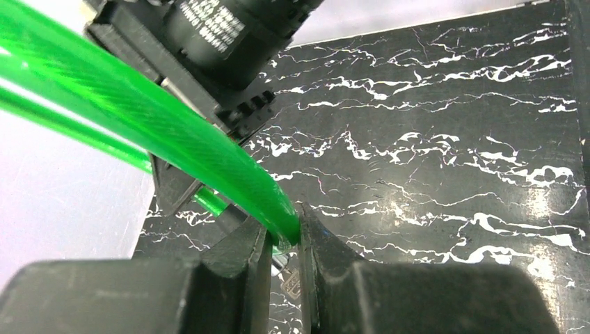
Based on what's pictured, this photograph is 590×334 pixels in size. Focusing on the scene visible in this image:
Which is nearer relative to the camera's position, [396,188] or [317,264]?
[317,264]

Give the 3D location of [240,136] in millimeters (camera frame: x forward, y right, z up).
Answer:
(156, -25, 17)

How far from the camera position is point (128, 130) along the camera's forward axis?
63 millimetres

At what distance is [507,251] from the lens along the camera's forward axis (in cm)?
34.7

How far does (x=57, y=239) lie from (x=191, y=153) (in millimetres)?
576

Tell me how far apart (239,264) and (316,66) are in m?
0.561

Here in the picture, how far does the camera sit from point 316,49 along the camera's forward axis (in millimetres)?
599

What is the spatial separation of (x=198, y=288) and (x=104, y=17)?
15.4cm

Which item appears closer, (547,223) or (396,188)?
(547,223)

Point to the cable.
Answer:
(209, 149)

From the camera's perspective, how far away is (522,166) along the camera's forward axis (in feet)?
1.223

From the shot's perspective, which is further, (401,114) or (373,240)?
(401,114)

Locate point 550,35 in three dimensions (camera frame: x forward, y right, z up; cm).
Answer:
(41.6, 36.5, 18.7)

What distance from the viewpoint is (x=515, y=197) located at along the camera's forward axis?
36.4 cm

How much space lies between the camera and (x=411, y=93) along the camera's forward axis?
1.557 feet

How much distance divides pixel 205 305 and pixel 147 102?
0.043 meters

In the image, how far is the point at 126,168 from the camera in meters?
0.604

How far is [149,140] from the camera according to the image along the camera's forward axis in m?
0.066
